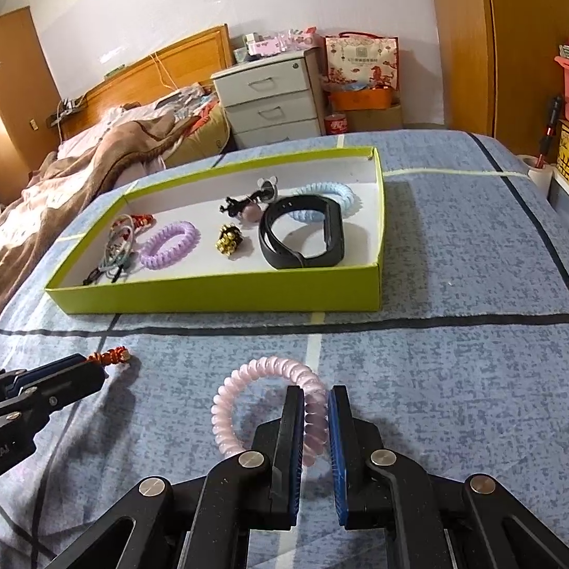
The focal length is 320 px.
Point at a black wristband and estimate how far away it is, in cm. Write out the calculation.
Location: (278, 253)
Edge pixels: (258, 233), (342, 229)
Apparent size = sqrt((342 - 258)**2 + (233 - 229)**2) = 84 px
Actual size ~ 5.1 cm
Depth = focal length * actual size / apparent size = 320 * 5.1 / 84 = 19.4 cm
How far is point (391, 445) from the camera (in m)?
0.12
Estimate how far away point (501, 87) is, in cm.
62.3
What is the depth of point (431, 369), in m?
0.14
